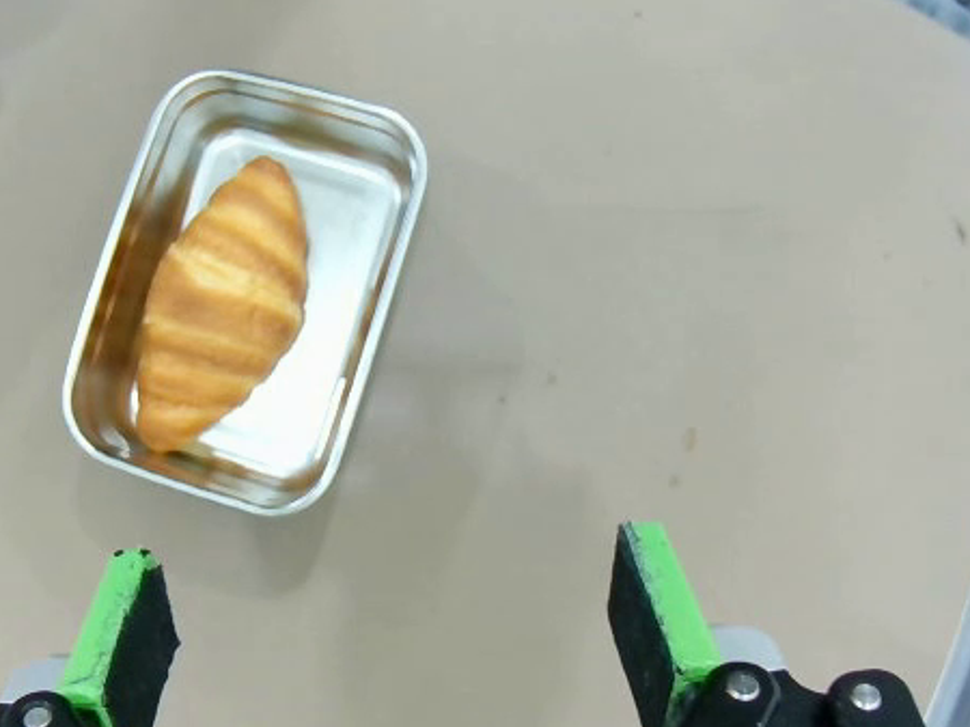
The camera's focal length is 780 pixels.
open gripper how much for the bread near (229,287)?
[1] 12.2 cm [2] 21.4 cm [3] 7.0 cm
[3] 7.0 cm
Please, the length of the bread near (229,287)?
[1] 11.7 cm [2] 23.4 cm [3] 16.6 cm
[1] 11.7 cm
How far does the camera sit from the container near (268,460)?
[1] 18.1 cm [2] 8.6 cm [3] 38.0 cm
[3] 38.0 cm
